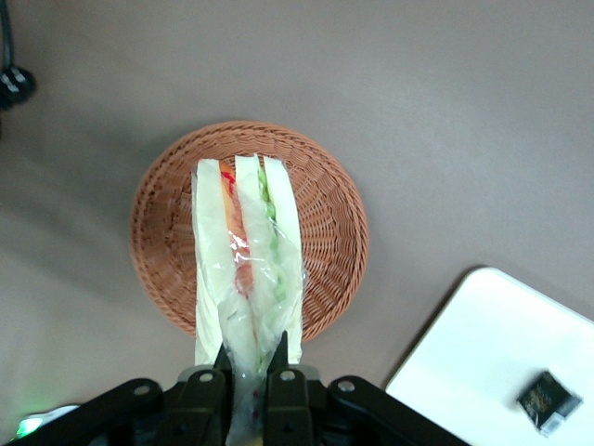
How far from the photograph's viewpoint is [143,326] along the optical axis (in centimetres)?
53.6

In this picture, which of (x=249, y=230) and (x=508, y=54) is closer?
(x=249, y=230)

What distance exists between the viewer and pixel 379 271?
0.51 m

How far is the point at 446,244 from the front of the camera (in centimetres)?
49.5

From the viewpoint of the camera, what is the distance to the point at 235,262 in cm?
15.7

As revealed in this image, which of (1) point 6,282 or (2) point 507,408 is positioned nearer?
(1) point 6,282

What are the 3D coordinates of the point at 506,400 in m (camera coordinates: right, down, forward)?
(0.322, 0.268, 0.557)

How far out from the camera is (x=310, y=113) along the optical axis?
45.2 cm

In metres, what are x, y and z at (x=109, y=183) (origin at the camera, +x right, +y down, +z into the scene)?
(-0.254, -0.059, 0.481)

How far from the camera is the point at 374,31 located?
0.43 m

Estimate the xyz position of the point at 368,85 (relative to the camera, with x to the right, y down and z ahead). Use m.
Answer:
(0.086, -0.175, 0.443)

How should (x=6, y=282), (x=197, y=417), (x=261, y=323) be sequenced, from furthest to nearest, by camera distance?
(x=6, y=282), (x=261, y=323), (x=197, y=417)

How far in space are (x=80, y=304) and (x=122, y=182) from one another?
200mm

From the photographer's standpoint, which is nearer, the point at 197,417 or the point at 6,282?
the point at 197,417

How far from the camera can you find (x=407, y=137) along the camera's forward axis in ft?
1.50

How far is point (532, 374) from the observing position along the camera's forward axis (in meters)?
0.55

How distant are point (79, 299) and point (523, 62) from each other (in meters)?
0.68

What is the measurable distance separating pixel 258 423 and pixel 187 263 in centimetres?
39.6

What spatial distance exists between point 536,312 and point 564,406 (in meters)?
0.13

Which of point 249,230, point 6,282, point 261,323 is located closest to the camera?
point 261,323

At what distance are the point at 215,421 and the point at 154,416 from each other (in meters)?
0.02

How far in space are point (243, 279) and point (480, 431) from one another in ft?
1.99

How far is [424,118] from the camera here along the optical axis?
1.481 feet
